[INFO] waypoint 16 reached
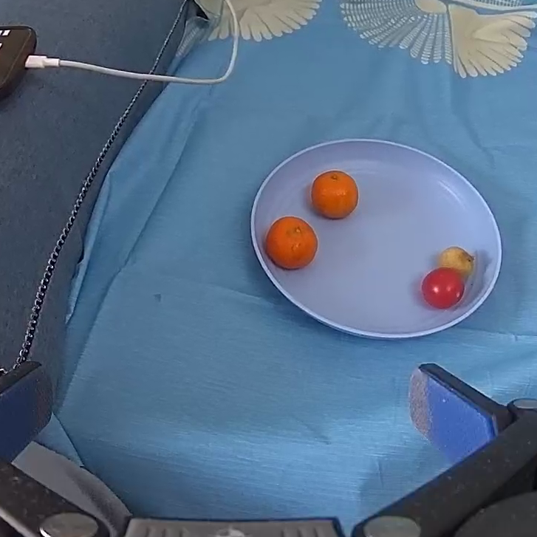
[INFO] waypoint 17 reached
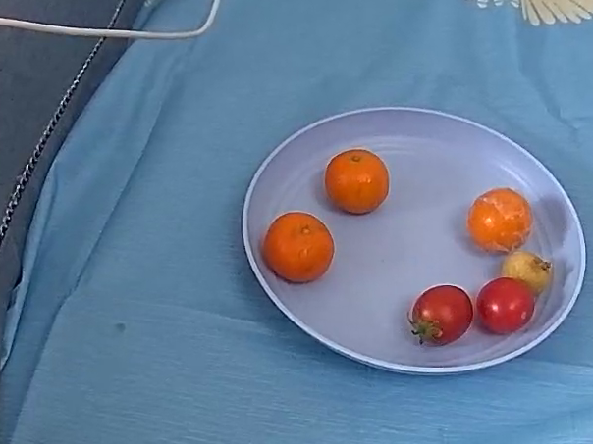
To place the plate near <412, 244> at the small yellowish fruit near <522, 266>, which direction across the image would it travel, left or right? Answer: Right
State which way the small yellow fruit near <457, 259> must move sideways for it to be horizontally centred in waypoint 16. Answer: Left
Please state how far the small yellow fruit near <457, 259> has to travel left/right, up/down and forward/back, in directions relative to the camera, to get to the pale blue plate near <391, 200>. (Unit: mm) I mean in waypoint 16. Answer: Left by 35 millimeters, up by 47 millimeters and forward by 61 millimeters
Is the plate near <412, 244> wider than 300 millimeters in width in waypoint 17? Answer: Nope
